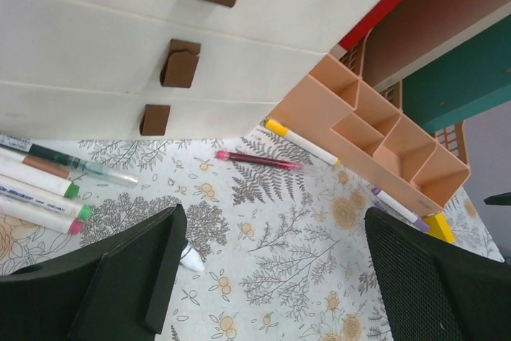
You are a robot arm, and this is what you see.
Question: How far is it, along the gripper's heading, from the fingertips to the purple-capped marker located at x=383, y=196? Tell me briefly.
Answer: That'd be 192 millimetres.

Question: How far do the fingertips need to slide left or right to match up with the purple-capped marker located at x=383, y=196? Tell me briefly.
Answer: 162 millimetres to the right.

